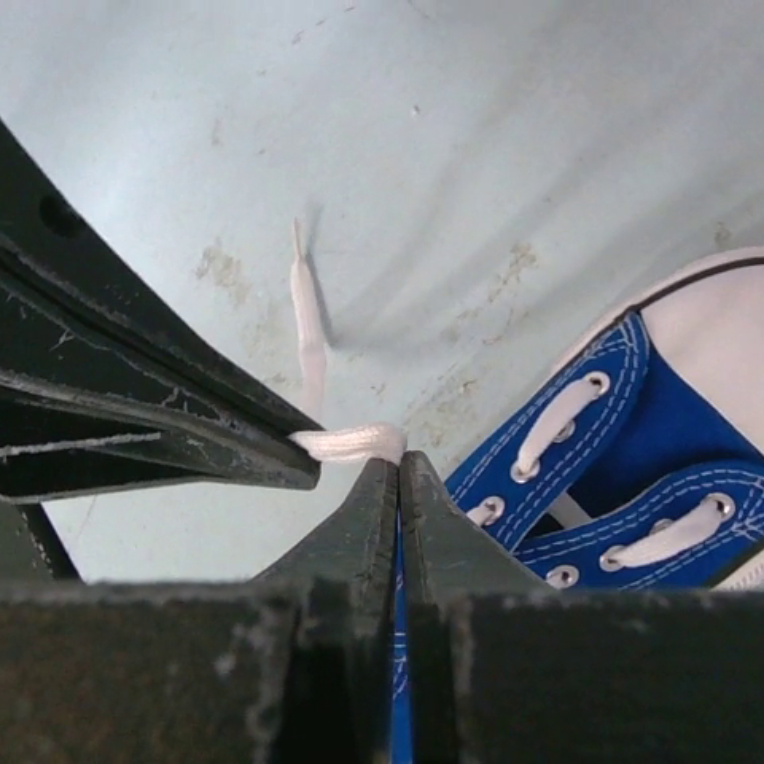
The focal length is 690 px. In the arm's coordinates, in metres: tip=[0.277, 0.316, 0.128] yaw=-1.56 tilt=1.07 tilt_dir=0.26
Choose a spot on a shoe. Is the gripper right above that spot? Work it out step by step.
Shoe: at (664, 473)
Going straight down, the gripper lands at: (493, 466)
Error right in the picture ≈ 0.048 m
Error up in the picture ≈ -0.004 m
Picture right, in the arm's axes = (cos(yaw), sin(yaw)) = (cos(-1.56), sin(-1.56)) = (0.011, -1.000)
Picture up, in the arm's axes = (-sin(yaw), cos(yaw)) = (1.000, 0.011)
Move = error right × picture right + error up × picture up = 0.048 × (0.011, -1.000) + (-0.004) × (1.000, 0.011) = (-0.003, -0.048) m
Goal = tip + move = (0.277, 0.316) + (-0.003, -0.048) = (0.274, 0.268) m
Distance to move = √((-0.003)² + (-0.048)²) = 0.048 m
Lined up (within 0.02 m)? 0.048 ≥ 0.02, so no
